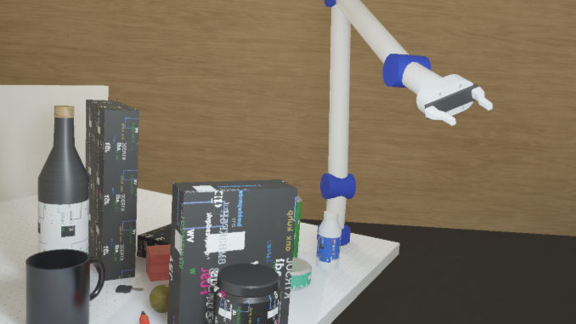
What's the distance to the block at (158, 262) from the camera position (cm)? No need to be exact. 94 centimetres.
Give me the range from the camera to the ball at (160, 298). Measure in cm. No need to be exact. 81 centimetres.
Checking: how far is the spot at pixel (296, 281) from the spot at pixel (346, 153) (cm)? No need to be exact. 36 centimetres.
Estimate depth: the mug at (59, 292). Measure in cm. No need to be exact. 72 centimetres.
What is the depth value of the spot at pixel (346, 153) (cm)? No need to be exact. 119 centimetres.
